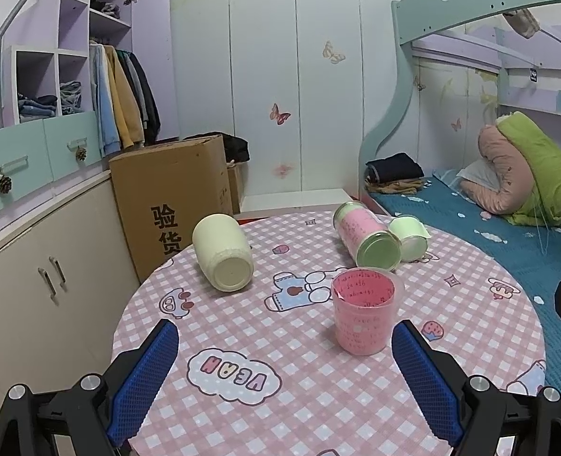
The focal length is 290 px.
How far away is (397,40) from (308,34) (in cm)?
55.7

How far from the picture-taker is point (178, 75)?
4.954 ft

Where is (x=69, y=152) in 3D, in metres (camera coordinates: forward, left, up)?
(0.888, 0.817, 0.302)

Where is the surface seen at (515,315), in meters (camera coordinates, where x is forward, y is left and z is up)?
(0.264, -0.293, -0.104)

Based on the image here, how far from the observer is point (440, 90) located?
62.19 inches

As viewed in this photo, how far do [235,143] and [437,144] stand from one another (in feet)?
4.373

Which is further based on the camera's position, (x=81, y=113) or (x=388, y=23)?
(x=388, y=23)

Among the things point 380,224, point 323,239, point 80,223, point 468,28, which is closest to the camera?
point 380,224

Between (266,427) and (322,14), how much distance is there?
189.8 cm

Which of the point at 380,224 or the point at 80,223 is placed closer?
the point at 380,224

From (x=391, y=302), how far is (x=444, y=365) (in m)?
0.168

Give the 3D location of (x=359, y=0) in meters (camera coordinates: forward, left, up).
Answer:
(1.354, -0.480, 1.416)

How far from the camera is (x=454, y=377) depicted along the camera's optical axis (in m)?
0.068

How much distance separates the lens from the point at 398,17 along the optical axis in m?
1.331

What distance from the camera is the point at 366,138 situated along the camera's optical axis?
1.703m

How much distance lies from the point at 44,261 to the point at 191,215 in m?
0.607

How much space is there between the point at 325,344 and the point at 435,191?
1.617m

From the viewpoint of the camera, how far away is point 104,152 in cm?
111.5

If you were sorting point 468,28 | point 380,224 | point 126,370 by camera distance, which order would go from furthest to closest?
point 468,28, point 380,224, point 126,370

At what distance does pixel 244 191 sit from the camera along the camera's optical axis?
1.825 metres

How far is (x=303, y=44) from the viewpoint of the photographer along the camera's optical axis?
58.24 inches

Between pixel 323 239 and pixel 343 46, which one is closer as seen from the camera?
pixel 323 239

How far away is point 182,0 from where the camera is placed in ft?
4.298
